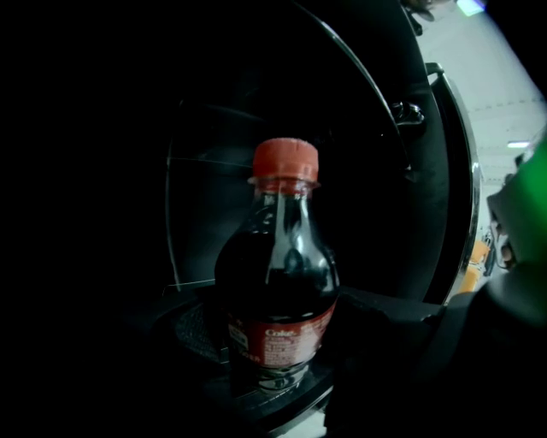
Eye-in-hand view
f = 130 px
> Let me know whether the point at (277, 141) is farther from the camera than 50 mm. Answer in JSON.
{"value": true}
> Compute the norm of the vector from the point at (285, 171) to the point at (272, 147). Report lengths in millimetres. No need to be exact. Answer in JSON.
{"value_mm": 22}
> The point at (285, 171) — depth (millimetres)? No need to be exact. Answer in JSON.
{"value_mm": 85}
